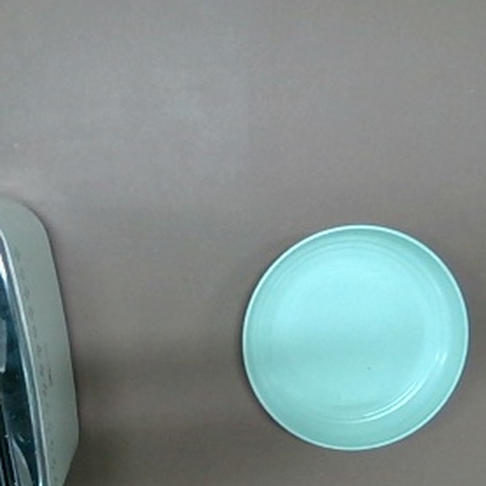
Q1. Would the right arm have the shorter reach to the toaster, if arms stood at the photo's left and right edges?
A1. No

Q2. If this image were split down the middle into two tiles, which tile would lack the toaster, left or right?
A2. Right

